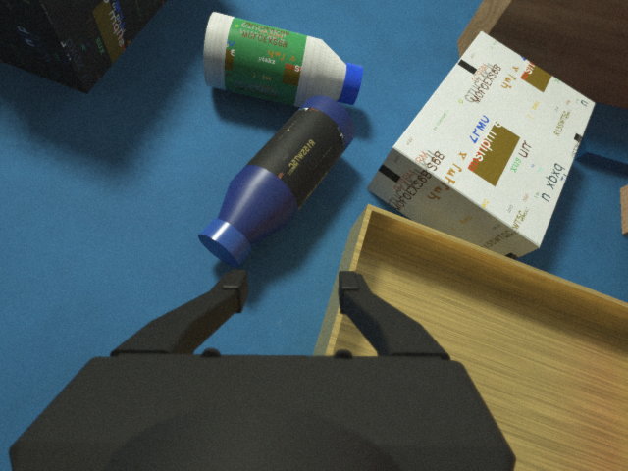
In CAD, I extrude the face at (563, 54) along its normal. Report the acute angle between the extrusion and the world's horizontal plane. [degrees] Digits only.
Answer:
0
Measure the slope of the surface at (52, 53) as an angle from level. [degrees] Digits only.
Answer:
90
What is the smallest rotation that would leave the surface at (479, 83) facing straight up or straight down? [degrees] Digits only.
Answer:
0
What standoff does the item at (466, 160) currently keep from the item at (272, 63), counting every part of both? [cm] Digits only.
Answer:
4.8
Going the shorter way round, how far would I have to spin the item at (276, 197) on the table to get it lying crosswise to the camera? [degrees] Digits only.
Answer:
58
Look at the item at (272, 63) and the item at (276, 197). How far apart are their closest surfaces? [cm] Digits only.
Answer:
0.6
